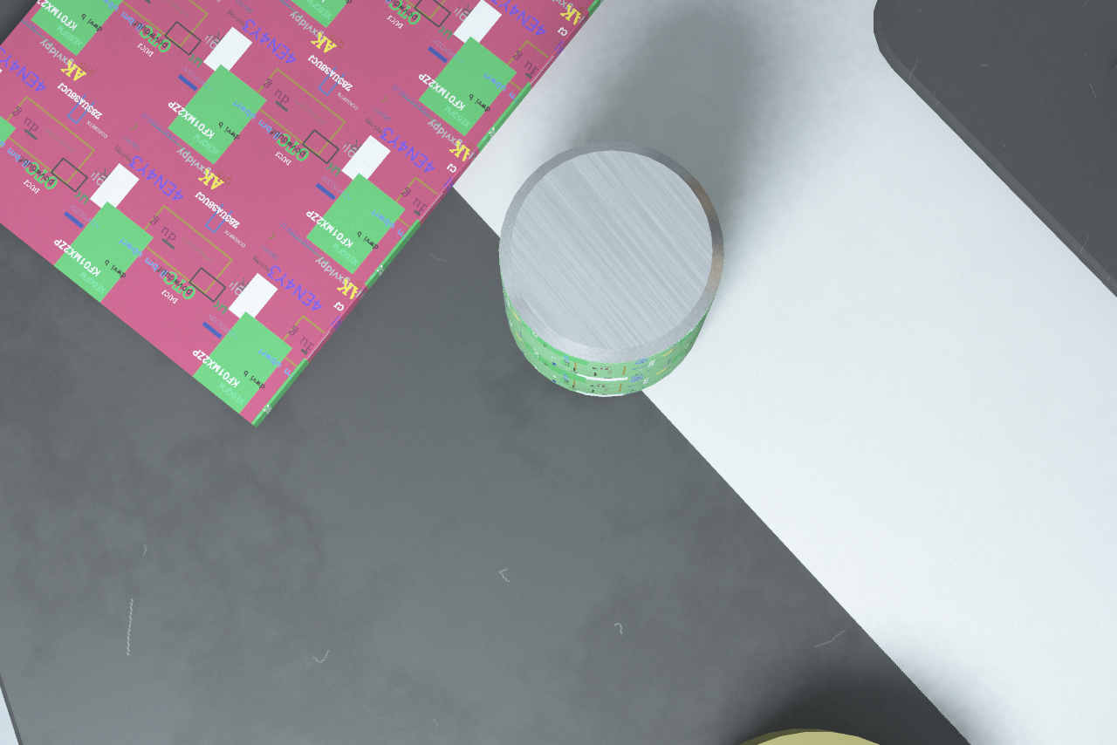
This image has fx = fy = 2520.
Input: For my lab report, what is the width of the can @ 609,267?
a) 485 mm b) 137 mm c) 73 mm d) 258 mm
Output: c)
